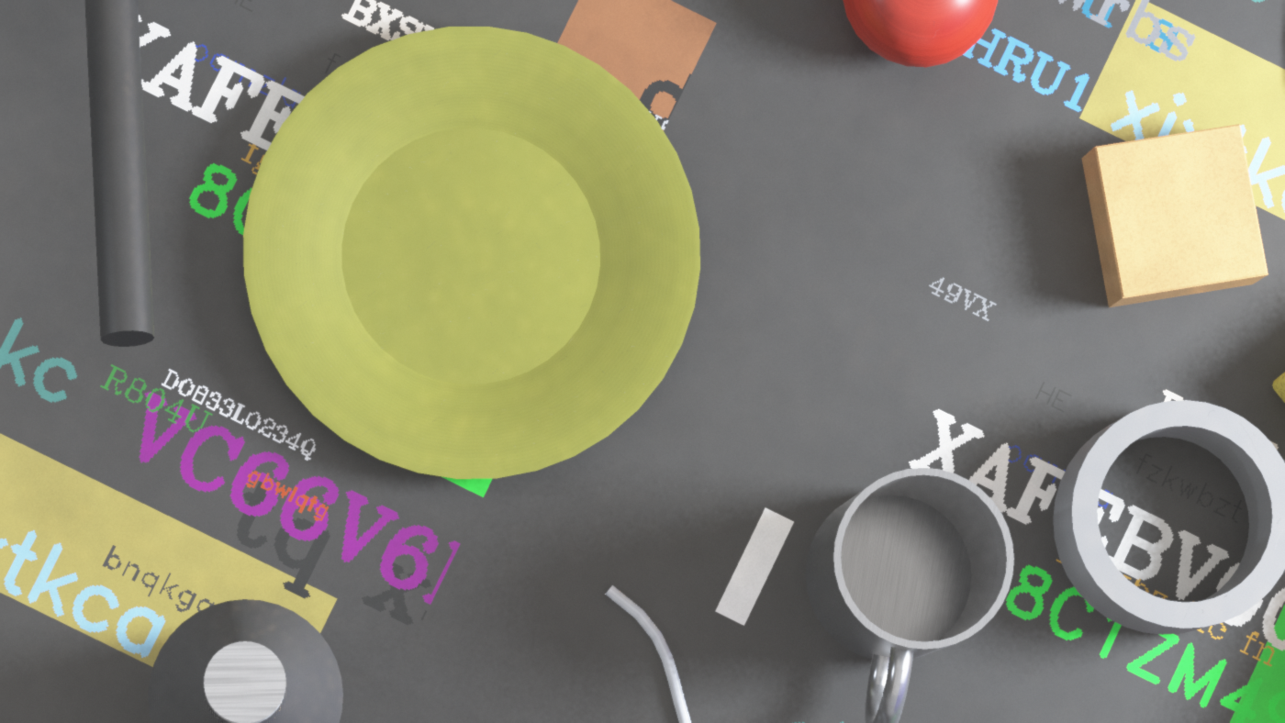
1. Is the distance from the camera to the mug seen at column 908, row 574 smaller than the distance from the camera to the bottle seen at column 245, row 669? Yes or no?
No.
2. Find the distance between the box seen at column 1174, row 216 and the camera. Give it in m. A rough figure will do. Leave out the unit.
2.0
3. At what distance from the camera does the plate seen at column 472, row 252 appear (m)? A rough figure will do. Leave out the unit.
2.1
